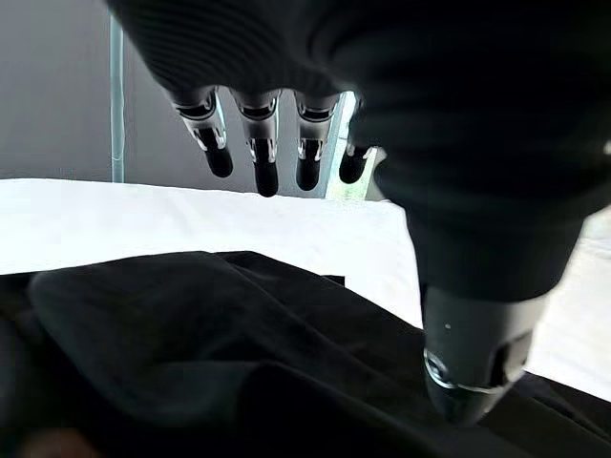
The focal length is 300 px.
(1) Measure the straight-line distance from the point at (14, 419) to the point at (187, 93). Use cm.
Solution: ~15.4 cm
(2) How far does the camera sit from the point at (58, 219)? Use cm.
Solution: ~48.4 cm
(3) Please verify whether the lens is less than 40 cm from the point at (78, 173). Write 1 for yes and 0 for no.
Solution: 0
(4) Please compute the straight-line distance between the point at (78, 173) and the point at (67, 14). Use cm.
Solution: ~40.5 cm
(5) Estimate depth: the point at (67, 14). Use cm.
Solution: ~76.0 cm
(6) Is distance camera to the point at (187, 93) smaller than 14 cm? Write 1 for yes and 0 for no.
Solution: 1
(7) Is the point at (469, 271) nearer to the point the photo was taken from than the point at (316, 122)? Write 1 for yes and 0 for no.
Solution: 1
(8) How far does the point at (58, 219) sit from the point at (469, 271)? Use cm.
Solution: ~61.3 cm
